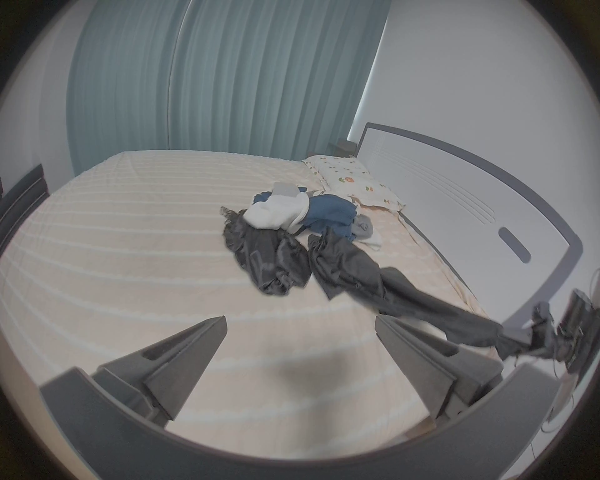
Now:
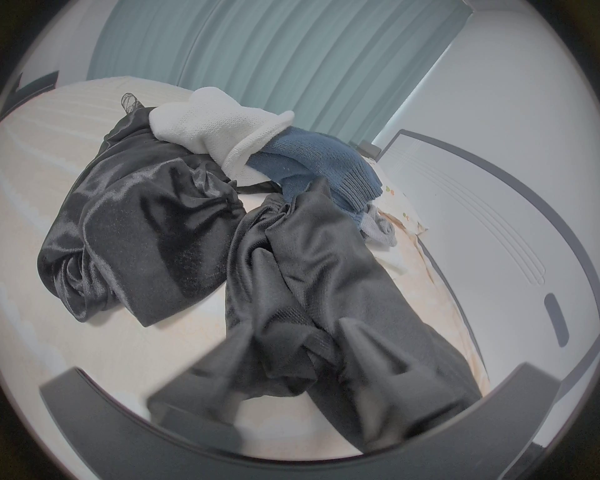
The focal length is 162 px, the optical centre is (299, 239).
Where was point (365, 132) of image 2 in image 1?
[339, 129]
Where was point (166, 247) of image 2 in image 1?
[299, 265]
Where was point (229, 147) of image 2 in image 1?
[290, 223]
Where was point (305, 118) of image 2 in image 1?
[286, 138]
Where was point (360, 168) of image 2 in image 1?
[342, 207]
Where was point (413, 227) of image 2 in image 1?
[395, 206]
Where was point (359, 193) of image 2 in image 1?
[346, 218]
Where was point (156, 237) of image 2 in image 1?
[296, 263]
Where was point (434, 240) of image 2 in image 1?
[411, 212]
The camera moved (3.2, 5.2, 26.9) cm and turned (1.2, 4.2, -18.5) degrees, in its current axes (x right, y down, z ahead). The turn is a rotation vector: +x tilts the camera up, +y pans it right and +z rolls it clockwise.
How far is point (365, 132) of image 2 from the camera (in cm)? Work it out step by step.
In image 1: (339, 129)
Lens distortion: too large to triangulate
Estimated depth ≈ 120.6 cm
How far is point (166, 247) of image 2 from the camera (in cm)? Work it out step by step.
In image 1: (299, 265)
Lens distortion: too large to triangulate
Estimated depth ≈ 7.6 cm
